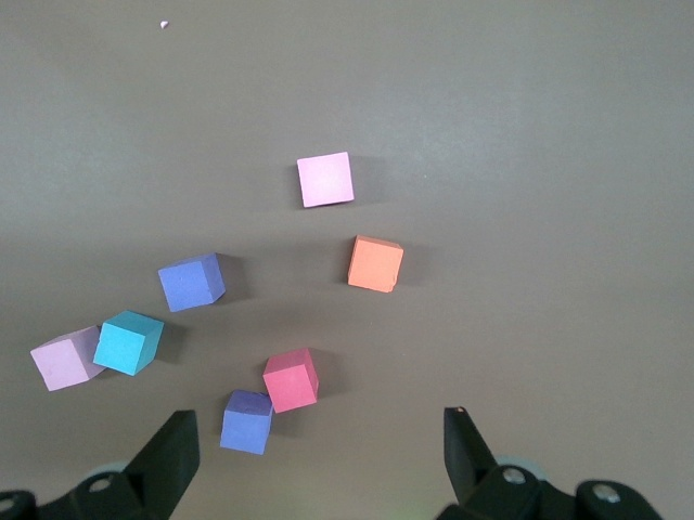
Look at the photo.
Query: Sharing only one half of the picture, right or left, which half would mostly leave out the purple block at pixel (191, 282)?
Result: right
Query: If the purple block at pixel (191, 282) were shoved to the right across the picture, would it head toward the middle or the edge?
Result: the middle
Query: If the picture were flipped upside down, would the pale pink block at pixel (323, 173) be below the orange block at pixel (376, 259)?
Result: yes
Query: Which has less clearance from the photo's bottom edge, the pale pink block at pixel (323, 173) or the purple block at pixel (191, 282)?
Result: the purple block
